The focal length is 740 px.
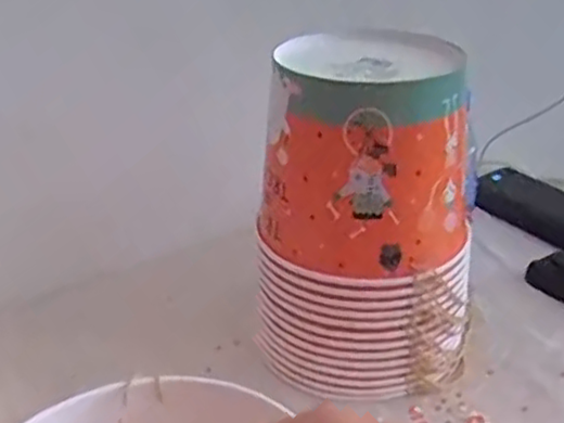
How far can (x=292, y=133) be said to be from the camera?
1.588 ft

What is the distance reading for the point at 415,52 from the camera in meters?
0.528

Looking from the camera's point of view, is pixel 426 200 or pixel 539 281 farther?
pixel 539 281

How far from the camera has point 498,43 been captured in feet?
3.437

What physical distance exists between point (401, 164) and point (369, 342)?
0.438 ft

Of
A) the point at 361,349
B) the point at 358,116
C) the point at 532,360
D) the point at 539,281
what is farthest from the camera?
the point at 539,281

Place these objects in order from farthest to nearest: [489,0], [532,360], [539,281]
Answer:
1. [489,0]
2. [539,281]
3. [532,360]

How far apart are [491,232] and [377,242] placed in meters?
0.314

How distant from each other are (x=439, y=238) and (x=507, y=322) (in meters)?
0.160

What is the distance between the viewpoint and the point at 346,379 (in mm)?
534

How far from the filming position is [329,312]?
20.46 inches

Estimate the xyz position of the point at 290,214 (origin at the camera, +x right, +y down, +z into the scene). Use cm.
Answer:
(0.6, 0.2, 50.1)

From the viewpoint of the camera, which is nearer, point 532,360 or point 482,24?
point 532,360

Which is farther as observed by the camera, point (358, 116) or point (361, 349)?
point (361, 349)

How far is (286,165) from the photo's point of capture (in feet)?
1.618

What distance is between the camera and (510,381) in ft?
1.813

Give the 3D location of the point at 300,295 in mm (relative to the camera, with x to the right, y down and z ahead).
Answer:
(14, 60, 523)

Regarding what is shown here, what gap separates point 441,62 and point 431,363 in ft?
0.698

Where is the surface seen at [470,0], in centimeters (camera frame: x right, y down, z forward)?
(25.8, -29.0, 100.6)

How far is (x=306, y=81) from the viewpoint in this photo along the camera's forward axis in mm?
465

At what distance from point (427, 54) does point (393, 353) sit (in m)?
0.213

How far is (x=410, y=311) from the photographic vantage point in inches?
19.95

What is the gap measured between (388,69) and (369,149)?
0.248 feet
